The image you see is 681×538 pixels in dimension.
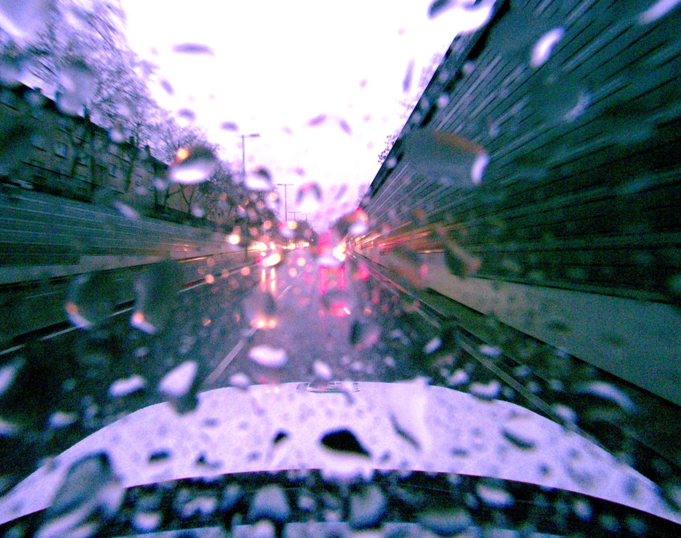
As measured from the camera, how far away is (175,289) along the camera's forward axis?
1162 centimetres

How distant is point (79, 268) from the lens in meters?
20.4

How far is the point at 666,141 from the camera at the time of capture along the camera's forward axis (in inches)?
126

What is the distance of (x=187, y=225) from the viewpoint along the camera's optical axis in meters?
36.4

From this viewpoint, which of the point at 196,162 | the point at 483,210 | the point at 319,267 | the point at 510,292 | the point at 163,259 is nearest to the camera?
the point at 510,292

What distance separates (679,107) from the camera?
308 centimetres

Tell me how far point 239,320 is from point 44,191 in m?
16.8

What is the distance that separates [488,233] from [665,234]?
11.5 ft

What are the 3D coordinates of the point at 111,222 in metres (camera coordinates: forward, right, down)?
(23.65, -14.86, -2.98)

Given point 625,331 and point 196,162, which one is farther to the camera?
point 196,162

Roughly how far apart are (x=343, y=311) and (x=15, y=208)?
1686 cm

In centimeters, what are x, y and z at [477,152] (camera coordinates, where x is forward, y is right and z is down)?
(707, 254, -217)

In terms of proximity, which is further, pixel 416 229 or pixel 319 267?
pixel 319 267

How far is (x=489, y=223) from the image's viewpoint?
6.68 meters

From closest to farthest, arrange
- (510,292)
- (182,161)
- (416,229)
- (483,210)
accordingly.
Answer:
(510,292) → (483,210) → (416,229) → (182,161)

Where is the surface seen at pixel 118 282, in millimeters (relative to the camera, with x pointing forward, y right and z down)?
(24527, -14755, 856)

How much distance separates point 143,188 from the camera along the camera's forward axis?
5523 cm

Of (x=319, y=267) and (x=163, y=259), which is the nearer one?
(x=319, y=267)

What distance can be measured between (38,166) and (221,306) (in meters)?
39.1

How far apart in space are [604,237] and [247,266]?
65.9 ft

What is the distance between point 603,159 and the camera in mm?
3927

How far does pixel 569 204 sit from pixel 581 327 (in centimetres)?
139

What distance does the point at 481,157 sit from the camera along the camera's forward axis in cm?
689
